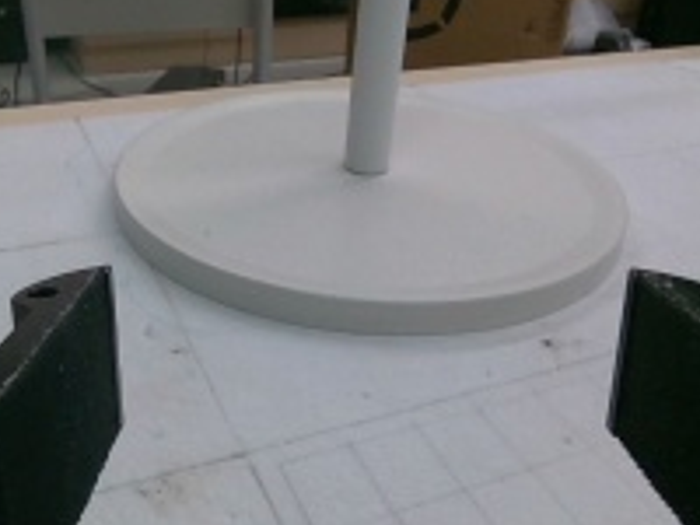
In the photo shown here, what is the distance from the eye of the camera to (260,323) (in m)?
0.241

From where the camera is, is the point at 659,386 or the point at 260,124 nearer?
the point at 659,386

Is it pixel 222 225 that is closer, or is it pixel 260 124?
pixel 222 225

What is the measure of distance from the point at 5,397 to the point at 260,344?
163mm

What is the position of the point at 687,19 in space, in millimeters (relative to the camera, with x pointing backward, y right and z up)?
(-3025, 1287, 933)

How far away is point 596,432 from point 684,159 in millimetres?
228

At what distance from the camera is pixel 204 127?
35.3 centimetres

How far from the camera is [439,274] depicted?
254mm

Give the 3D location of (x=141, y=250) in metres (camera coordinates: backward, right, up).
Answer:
(-0.269, -0.075, 0.004)

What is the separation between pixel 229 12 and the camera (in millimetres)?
1945

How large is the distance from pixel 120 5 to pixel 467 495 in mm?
1883

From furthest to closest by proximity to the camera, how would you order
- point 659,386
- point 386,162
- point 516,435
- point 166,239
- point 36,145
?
point 36,145, point 386,162, point 166,239, point 516,435, point 659,386

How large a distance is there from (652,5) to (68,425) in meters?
3.392

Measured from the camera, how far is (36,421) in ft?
0.248

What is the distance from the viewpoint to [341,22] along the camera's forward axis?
257.7 centimetres

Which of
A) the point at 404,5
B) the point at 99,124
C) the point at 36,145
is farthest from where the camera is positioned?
the point at 99,124

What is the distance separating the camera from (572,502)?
7.37 inches

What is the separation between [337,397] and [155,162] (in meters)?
0.152

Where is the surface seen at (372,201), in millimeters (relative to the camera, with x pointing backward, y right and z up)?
(-299, 8, 24)

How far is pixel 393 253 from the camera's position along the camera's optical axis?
0.264 m

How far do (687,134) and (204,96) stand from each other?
263mm

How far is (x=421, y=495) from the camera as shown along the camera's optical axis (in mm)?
184
